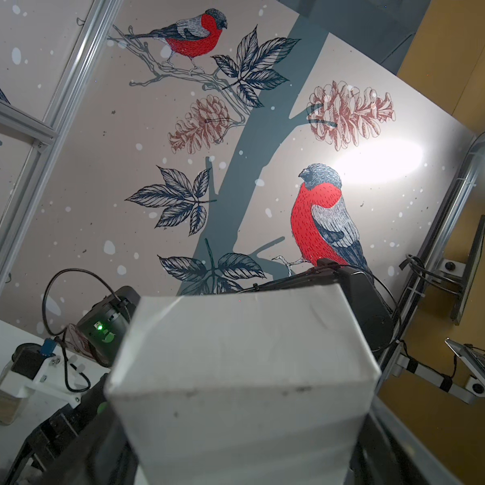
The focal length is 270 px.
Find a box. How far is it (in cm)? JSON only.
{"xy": [242, 357], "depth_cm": 7.7}
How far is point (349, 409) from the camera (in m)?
0.08
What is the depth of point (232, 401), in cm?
7.2
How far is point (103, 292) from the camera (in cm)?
70.8
